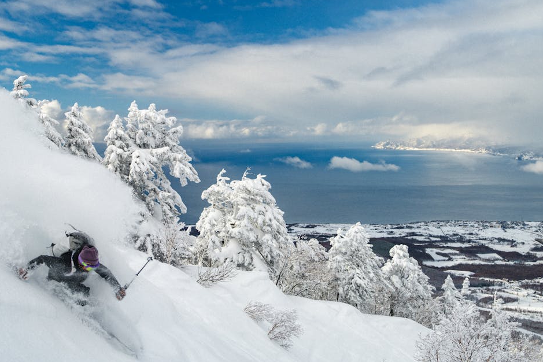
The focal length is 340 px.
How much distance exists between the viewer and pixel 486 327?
861 centimetres

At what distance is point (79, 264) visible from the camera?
4.23 m

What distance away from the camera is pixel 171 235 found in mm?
14555

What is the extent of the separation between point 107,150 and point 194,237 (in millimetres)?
10145

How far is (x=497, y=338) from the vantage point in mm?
8546

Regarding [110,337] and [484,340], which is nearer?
[110,337]

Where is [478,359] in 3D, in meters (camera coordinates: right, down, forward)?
(4.60, 4.01, 8.00)

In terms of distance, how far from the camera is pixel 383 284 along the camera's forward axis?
95.9 ft

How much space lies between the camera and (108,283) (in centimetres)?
477

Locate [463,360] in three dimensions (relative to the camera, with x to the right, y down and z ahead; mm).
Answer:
(4366, 4138, 8177)

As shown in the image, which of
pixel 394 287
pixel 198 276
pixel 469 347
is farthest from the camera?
pixel 394 287

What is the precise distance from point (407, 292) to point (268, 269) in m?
15.2

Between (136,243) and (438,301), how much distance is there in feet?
96.1

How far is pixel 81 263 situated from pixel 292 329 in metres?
8.03

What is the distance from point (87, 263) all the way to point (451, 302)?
116 ft

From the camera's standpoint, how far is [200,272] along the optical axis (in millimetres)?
13110

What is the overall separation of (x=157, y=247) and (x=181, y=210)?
3155 millimetres

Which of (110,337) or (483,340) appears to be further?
(483,340)

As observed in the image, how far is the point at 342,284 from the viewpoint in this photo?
26.8 m

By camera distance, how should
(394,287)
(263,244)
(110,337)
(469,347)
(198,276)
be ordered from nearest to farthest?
(110,337) < (469,347) < (198,276) < (263,244) < (394,287)

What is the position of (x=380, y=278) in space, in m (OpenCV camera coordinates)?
(8.90, 8.15, 29.07)

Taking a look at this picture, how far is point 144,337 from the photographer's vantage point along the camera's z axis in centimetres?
531

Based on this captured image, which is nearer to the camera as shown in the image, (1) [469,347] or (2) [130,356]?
(2) [130,356]
